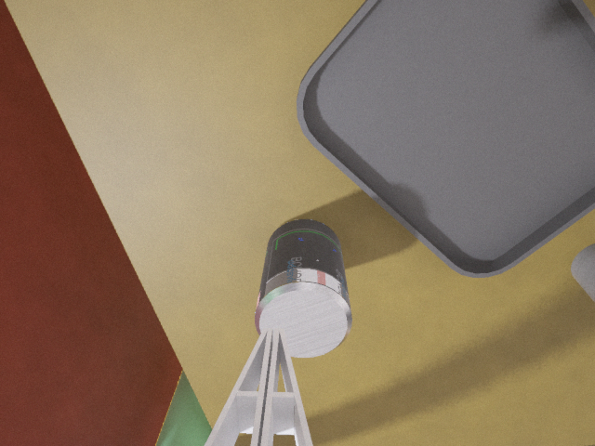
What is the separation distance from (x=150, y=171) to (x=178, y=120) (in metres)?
0.056

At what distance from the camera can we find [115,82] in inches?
12.51

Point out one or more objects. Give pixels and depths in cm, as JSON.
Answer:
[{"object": "tray", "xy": [463, 121], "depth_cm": 32.3}, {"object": "can", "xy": [305, 289], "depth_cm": 27.4}]

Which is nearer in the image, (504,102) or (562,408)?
(504,102)

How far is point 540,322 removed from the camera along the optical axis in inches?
16.67

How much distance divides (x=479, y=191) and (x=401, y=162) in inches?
3.12

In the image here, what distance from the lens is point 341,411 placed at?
1.626 ft

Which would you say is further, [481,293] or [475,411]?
[475,411]

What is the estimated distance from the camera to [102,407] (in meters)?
0.560

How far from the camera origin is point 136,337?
2.211 ft

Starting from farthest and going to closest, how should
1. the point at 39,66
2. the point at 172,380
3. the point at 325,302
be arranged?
the point at 172,380 > the point at 39,66 > the point at 325,302

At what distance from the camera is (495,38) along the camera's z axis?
29.5cm

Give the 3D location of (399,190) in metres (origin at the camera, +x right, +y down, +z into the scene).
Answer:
(0.093, -0.029, 0.353)

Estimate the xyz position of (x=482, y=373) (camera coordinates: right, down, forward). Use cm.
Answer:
(22.1, 18.0, 46.0)

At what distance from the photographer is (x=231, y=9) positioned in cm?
29.2

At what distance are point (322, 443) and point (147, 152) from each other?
17.32 inches

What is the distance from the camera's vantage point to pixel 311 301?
0.279 metres

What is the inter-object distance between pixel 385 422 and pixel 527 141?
1.252 ft
